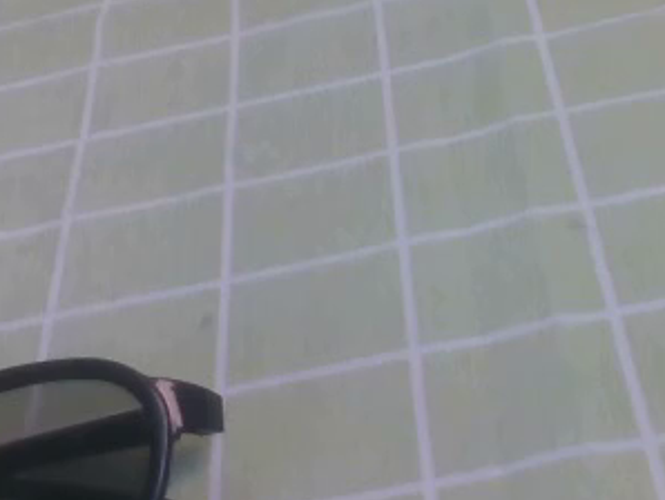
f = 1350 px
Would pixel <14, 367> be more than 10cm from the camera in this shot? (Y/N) Y
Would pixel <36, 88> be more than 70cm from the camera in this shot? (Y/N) N
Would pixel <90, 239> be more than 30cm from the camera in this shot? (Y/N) Y
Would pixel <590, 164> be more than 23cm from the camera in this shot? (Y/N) Y
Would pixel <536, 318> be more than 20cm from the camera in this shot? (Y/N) Y
